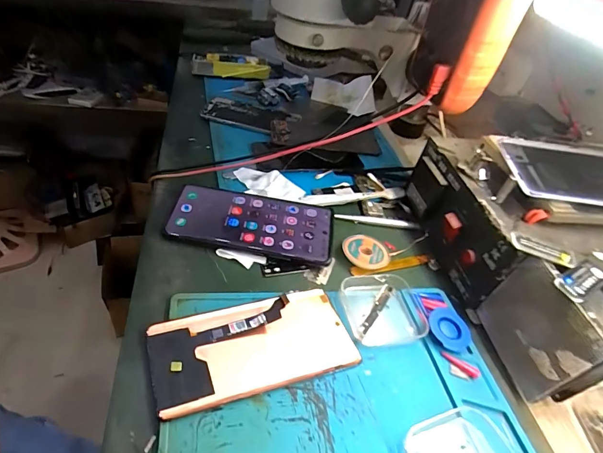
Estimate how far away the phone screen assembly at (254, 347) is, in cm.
28.1
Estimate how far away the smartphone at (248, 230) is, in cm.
37.4
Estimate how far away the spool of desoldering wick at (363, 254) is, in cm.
36.3
